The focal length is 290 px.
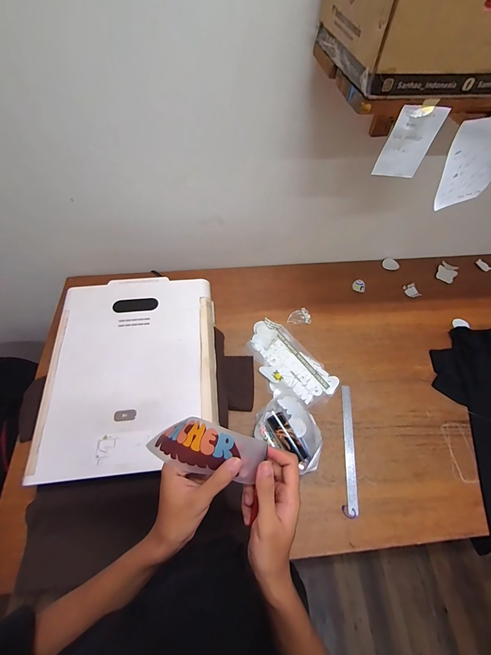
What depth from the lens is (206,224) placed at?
1.046 meters

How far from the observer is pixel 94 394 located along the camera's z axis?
68.1cm

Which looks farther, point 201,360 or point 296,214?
point 296,214

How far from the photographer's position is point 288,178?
0.954 m

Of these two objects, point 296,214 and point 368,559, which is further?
point 368,559

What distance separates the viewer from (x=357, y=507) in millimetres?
733

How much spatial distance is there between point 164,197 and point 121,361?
0.565m

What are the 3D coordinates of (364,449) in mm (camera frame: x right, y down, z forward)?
(332, 339, 808)

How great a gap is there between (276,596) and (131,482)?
0.418 metres

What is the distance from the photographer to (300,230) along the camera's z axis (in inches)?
41.83

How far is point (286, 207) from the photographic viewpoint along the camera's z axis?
3.322ft

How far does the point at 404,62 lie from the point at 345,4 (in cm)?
17.1

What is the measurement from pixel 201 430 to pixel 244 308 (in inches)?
28.68

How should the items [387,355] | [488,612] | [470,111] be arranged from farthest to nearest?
1. [488,612]
2. [387,355]
3. [470,111]

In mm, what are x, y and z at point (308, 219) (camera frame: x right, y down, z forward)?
(222, -382, 1030)

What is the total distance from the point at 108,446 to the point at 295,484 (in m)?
0.471

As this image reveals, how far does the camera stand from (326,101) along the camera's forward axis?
774mm

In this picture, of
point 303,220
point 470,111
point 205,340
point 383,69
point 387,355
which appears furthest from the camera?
point 303,220

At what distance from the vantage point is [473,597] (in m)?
1.280

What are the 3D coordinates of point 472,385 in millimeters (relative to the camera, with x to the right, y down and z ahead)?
(698, 178, 892)

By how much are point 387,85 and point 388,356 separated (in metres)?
0.736

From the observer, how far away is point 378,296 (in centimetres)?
107.5

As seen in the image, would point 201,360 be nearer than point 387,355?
Yes
